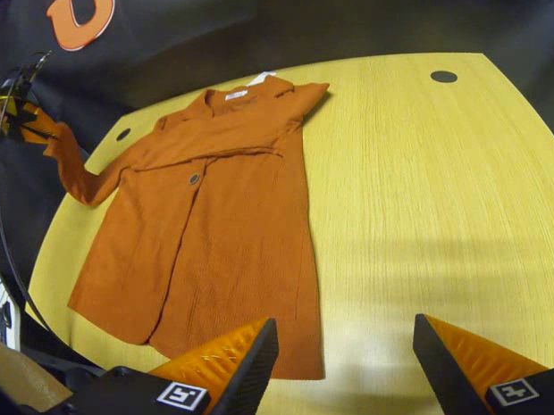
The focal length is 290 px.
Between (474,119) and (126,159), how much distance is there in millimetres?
719

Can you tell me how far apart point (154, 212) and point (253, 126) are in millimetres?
238

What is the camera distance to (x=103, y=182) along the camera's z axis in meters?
0.606

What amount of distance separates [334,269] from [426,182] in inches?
6.54

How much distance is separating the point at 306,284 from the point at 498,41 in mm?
698

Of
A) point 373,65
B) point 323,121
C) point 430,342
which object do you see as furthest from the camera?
point 373,65

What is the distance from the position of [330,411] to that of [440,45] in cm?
77.0

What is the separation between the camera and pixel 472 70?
1.419ft

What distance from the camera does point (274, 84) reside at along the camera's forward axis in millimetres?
563

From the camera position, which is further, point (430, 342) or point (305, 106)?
point (305, 106)

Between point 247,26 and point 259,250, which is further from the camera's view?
point 247,26

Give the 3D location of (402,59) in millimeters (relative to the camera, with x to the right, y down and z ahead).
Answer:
(265, -389, 528)

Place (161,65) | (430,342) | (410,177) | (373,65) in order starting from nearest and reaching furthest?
(430,342) → (410,177) → (373,65) → (161,65)

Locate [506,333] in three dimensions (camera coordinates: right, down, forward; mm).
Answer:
(203, 138, 179)

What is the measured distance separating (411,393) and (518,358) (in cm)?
17.1

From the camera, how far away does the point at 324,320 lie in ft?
0.868

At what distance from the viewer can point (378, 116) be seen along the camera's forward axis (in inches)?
16.72

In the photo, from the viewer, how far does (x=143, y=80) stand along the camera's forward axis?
695mm

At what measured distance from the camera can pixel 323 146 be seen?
422 millimetres

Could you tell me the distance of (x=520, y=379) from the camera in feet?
0.165

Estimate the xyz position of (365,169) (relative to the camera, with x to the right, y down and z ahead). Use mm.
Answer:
(117, -59, 365)

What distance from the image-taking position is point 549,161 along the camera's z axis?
0.835 ft

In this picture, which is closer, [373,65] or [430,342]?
[430,342]
